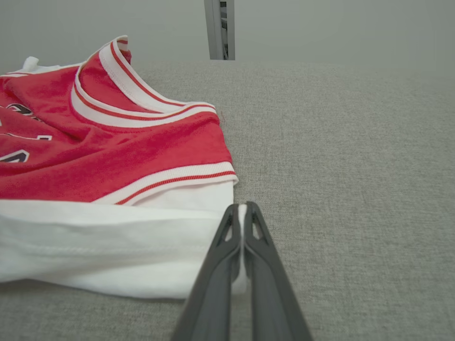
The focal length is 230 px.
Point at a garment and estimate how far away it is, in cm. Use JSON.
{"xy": [59, 135], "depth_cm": 17.5}
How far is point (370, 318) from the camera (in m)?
0.11
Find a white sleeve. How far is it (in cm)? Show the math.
Position in the image: (115, 250)
Edge pixels: (75, 287), (79, 203)
Size in pixels = √((79 - 75)² + (287 - 203)²) = 84 px
Actual size ≈ 4.2 cm
Depth = focal length × actual size / size in pixels = 230 × 4.2 / 84 = 11.5 cm
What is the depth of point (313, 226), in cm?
13.8
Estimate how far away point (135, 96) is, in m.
0.21
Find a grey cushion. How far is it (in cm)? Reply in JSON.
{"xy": [389, 164], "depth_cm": 17.5}
